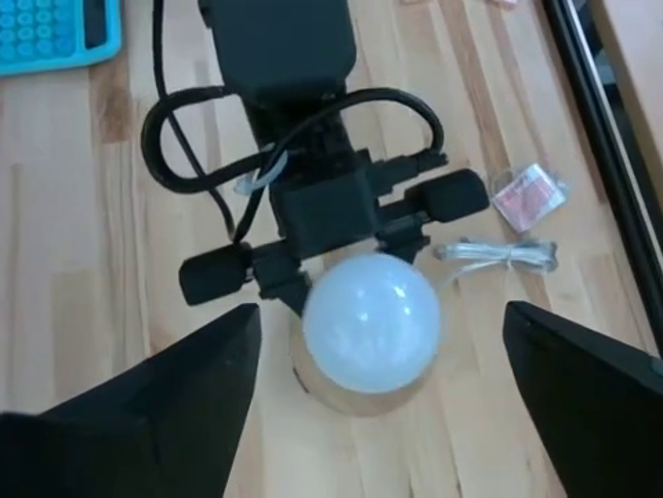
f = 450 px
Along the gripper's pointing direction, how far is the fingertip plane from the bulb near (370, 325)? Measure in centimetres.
About 7.4 centimetres, forward only.

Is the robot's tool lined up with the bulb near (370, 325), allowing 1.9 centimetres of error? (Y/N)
N

